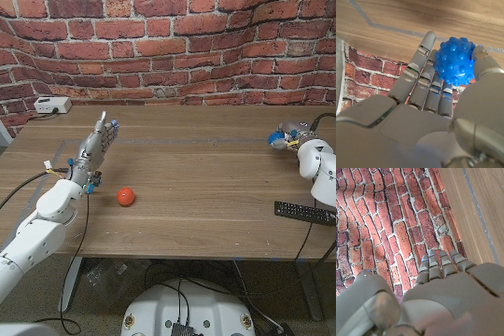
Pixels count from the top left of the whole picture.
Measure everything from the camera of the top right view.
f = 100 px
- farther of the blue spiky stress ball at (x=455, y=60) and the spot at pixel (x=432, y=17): The spot at pixel (x=432, y=17)
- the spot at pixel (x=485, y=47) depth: 9.1 inches
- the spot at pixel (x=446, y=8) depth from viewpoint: 6.9 inches
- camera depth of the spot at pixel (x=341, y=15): 12.1 inches
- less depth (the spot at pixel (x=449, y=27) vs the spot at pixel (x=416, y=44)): The spot at pixel (x=449, y=27)
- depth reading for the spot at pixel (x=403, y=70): 23.0 inches
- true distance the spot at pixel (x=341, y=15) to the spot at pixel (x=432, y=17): 9.7 inches
